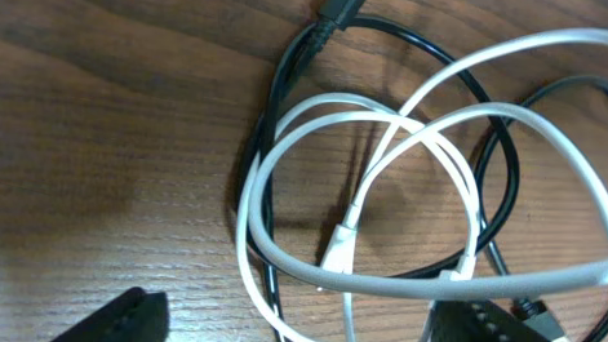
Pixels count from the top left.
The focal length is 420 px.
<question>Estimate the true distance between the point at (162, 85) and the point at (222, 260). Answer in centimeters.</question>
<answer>5.8 cm</answer>
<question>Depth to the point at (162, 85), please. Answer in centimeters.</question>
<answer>12.4 cm</answer>
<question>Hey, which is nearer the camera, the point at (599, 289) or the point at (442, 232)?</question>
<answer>the point at (442, 232)</answer>
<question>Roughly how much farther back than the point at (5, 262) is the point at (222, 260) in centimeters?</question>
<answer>2.6 cm</answer>
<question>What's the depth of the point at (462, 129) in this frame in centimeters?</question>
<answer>17.6 cm</answer>
